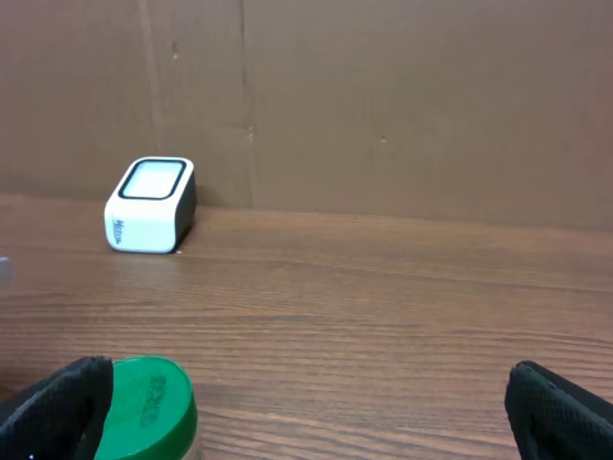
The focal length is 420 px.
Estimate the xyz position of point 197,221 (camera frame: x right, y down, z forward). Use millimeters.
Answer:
(-158, -12, 602)

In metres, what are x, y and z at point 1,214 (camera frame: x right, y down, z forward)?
(-0.458, -0.024, 0.622)

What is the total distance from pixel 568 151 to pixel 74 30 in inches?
27.44

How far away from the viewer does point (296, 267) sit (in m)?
0.489

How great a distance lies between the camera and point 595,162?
0.547 metres

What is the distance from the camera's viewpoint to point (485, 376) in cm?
33.7

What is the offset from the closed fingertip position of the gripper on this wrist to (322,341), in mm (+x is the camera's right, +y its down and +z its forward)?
(14, 66, 279)

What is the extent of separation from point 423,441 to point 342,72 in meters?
0.443

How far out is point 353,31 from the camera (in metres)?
0.524

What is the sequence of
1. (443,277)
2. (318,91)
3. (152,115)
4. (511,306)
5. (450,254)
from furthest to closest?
1. (152,115)
2. (318,91)
3. (450,254)
4. (443,277)
5. (511,306)

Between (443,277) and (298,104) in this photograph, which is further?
(298,104)

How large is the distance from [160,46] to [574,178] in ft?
1.955

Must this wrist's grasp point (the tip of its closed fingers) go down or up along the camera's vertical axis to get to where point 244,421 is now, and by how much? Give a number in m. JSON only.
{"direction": "down", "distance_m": 0.103}

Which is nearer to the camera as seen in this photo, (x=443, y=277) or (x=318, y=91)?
(x=443, y=277)

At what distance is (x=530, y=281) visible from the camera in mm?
463

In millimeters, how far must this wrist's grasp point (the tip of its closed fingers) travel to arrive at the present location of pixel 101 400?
47

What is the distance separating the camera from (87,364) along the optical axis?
0.290ft

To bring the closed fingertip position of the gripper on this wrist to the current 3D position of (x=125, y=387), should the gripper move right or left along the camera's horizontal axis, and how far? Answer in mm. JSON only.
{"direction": "left", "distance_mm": 85}

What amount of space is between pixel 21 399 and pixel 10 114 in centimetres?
73.9

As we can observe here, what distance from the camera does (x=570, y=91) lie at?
51.5 cm

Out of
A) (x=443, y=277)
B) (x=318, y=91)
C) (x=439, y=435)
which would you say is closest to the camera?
(x=439, y=435)

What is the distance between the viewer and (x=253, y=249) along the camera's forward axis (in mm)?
527

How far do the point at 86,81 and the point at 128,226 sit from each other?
262mm

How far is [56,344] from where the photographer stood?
37.0 cm

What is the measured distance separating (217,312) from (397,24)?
1.333ft

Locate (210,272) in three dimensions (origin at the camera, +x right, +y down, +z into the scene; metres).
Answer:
(-0.111, 0.049, 0.479)

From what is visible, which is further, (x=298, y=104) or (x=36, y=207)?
(x=36, y=207)
